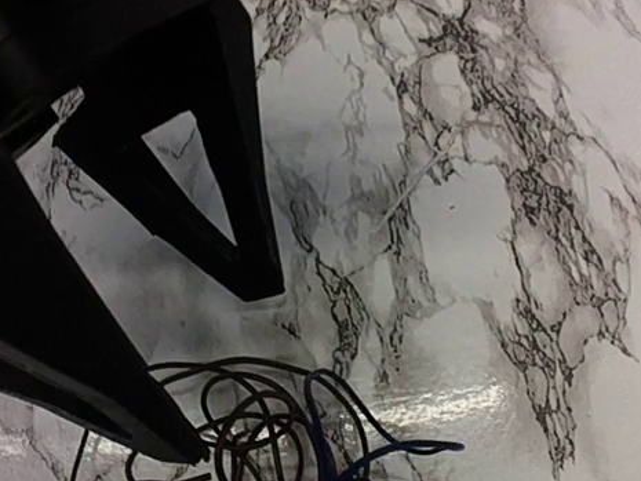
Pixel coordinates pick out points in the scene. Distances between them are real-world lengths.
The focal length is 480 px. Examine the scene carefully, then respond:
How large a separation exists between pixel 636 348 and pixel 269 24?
215 mm

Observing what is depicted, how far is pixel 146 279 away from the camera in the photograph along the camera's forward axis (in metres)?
0.17

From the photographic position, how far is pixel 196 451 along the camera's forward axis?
9.0cm

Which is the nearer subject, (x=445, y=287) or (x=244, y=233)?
(x=244, y=233)

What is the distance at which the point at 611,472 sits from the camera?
0.14 metres

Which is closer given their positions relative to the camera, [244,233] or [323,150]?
[244,233]

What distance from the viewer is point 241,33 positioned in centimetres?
10.5

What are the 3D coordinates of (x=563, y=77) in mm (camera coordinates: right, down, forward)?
(117, -79, 201)

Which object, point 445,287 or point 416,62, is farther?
point 416,62

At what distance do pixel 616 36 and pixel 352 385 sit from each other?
9.14 inches

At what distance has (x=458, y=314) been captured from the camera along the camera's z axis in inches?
6.49

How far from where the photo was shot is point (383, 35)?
20.6 centimetres

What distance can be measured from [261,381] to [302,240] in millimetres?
53

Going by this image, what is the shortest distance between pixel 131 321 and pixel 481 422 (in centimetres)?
13.1

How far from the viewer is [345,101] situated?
0.634 ft

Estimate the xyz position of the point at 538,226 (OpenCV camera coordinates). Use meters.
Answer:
(0.087, -0.006, 0.176)

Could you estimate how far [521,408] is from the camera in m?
0.15

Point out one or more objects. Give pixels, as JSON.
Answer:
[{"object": "cables", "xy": [334, 463]}]
